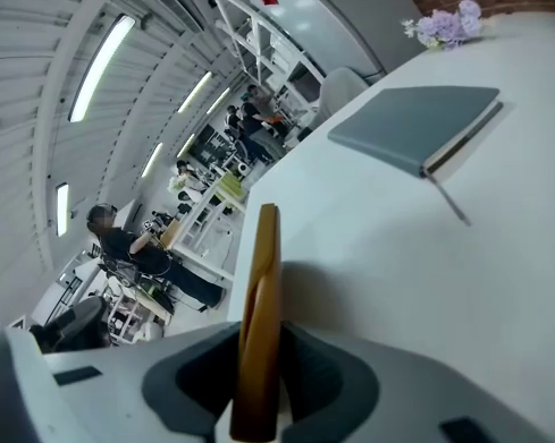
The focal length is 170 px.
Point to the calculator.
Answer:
(260, 305)

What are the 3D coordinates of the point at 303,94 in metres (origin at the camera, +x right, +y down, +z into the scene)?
(0.326, -1.514, 1.816)

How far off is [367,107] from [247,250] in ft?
1.05

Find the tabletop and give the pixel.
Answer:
(492,283)

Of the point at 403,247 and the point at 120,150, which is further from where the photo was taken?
the point at 120,150

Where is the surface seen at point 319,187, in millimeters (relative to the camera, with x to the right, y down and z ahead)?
(59, -48, 238)

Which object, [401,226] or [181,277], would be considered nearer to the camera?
[401,226]

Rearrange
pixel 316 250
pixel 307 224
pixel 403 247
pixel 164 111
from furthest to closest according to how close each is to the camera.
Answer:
pixel 164 111
pixel 307 224
pixel 316 250
pixel 403 247

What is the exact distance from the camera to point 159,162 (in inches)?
188.83

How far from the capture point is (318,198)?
0.22 metres

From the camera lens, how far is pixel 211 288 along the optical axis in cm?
180.5

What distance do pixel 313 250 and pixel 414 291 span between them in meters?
0.10

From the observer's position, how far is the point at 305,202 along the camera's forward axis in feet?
0.79

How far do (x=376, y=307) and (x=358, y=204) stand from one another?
0.334 feet

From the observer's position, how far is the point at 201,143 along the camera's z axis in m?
5.29

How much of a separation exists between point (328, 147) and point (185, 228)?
142.4 cm

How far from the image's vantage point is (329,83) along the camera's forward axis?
877mm

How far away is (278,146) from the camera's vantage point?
3.25 meters

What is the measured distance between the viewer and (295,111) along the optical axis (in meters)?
2.63
